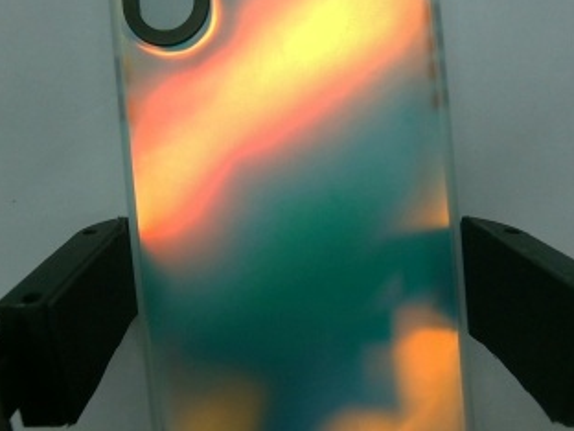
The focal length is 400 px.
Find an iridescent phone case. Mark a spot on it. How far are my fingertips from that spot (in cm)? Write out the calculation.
Where the fingertips would meet: at (295, 237), depth ≈ 11.4 cm
Iridescent phone case: at (286, 218), depth ≈ 8.7 cm
Ahead = object depth − fingertip depth = 8.7 − 11.4 = -2.7 cm
Right of the fingertips ≈ -0.4 cm
Down from the fingertips ≈ -0.6 cm
Straight-line distance = √(ahead² + right² + down²) = √((-2.7)² + (-0.4)² + (-0.6)²) = 2.8 cm
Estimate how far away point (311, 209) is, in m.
0.087
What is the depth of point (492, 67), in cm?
10.2
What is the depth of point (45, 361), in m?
0.061
